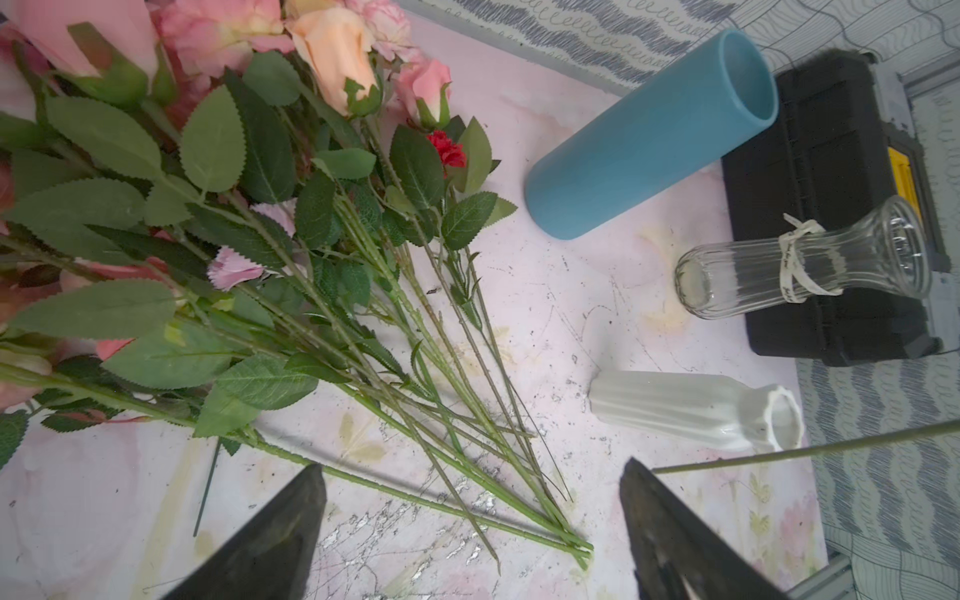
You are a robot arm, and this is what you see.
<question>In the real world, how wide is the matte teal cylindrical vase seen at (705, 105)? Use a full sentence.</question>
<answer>Width-wise, the matte teal cylindrical vase seen at (705, 105) comes in at 80 mm.</answer>
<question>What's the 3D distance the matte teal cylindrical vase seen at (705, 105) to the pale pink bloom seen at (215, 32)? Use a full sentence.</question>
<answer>The vector from the matte teal cylindrical vase seen at (705, 105) to the pale pink bloom seen at (215, 32) has a length of 302 mm.</answer>
